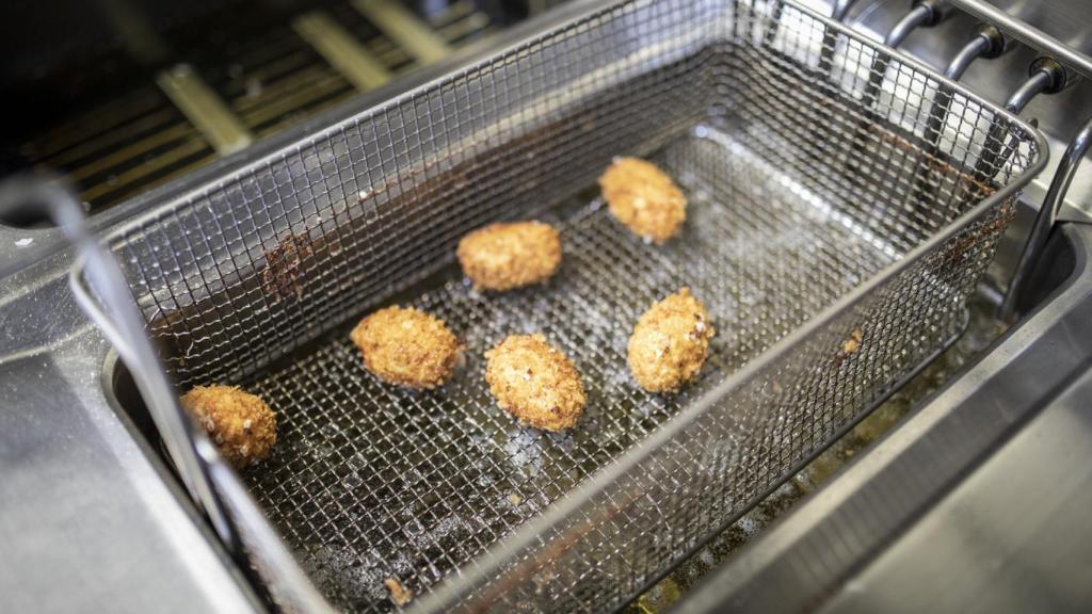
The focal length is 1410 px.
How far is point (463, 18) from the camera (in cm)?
93.6
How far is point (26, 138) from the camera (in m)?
0.86
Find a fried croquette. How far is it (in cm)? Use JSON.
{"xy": [510, 255], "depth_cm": 72.5}
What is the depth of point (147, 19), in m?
0.90
